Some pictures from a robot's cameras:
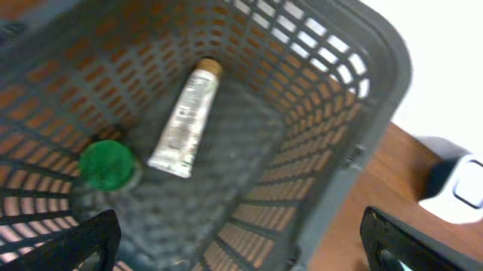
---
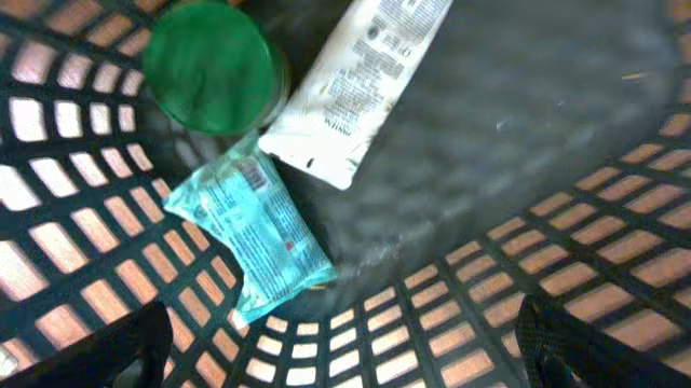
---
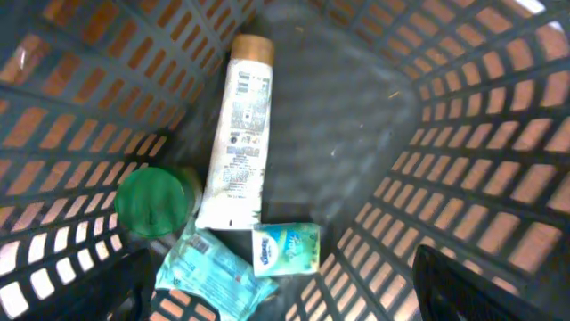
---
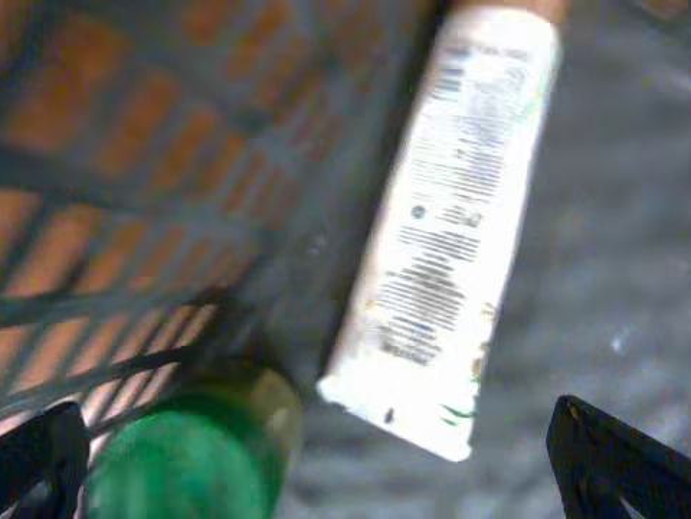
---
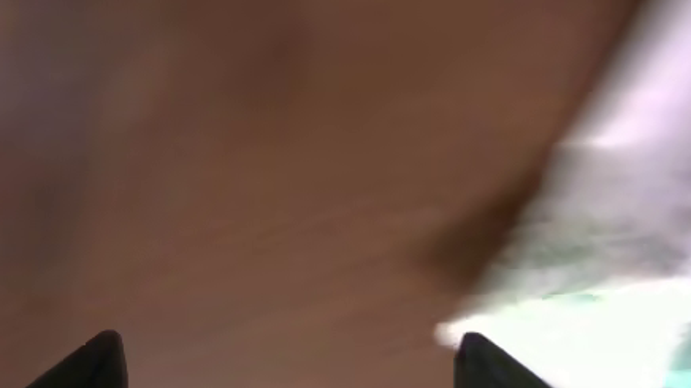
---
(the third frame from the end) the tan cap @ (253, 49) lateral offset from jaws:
Left by 3.4 cm
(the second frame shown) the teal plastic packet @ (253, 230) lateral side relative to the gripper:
Left
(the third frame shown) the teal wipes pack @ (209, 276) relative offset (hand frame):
Left by 8.1 cm, down by 17.4 cm, forward by 15.1 cm
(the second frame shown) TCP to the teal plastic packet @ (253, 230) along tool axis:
13.2 cm
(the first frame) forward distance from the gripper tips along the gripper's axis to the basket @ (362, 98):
19.7 cm
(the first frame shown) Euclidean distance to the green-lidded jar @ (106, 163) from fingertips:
29.2 cm
